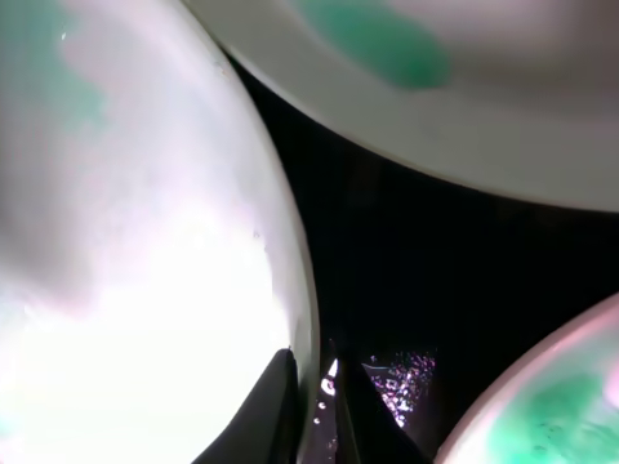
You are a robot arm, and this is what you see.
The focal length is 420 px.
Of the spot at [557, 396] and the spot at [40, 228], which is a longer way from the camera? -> the spot at [40, 228]
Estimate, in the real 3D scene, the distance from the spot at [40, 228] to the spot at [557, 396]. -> approx. 0.134 m
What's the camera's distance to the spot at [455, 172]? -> approx. 0.080 m
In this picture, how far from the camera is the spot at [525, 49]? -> approx. 0.077 m
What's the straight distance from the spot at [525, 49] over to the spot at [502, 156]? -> approx. 0.020 m
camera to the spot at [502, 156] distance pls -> approx. 0.079 m
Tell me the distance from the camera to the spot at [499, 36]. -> approx. 0.077 m
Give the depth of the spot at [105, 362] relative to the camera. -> approx. 0.119 m
